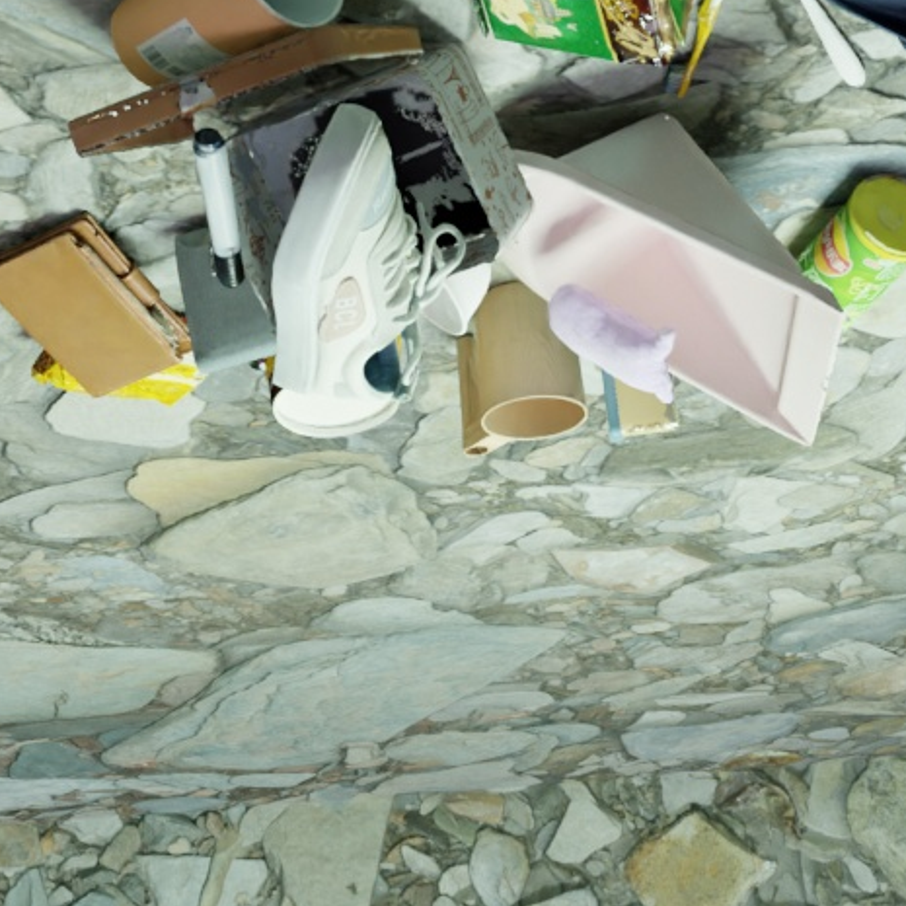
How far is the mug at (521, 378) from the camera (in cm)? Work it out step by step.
Opposite edges: (513, 280), (513, 443)
True size across the line of sight ~ 13.1 cm
Apparent size = 443 - 280 = 163 px
Focal length ~ 1790 px
Depth = focal length * true size / apparent size = 1790 * 13.1 / 163 = 143.9 cm
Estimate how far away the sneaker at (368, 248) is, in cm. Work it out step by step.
Opposite edges: (389, 140), (276, 417)
True size across the line of sight ~ 17.0 cm
Apparent size = sqrt((389 - 276)**2 + (417 - 140)**2) = 299 px
Depth = focal length * true size / apparent size = 1790 * 17.0 / 299 = 101.8 cm
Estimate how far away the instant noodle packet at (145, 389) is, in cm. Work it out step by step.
Opposite edges: (33, 378), (203, 376)
True size across the line of sight ~ 13.2 cm
Apparent size = sqrt((203 - 33)**2 + (378 - 376)**2) = 170 px
Depth = focal length * true size / apparent size = 1790 * 13.2 / 170 = 139.0 cm
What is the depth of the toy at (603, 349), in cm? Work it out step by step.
Opposite edges: (547, 310), (669, 369)
True size across the line of sight ~ 9.6 cm
Apparent size = sqrt((669 - 547)**2 + (369 - 310)**2) = 136 px
Depth = focal length * true size / apparent size = 1790 * 9.6 / 136 = 126.4 cm
